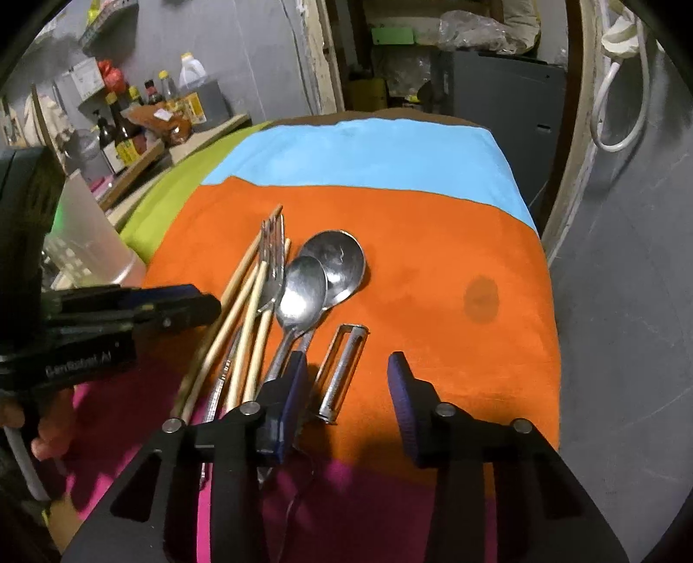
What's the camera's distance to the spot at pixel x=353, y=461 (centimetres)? 9.9 centimetres
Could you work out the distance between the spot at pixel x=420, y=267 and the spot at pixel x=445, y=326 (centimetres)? 4.2 centimetres
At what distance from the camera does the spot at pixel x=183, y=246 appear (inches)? 8.5 inches
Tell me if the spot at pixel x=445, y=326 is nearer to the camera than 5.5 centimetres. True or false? false
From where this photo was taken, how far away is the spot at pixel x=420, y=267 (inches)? 6.3 inches
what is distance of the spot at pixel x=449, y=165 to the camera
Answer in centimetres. 21.9 centimetres
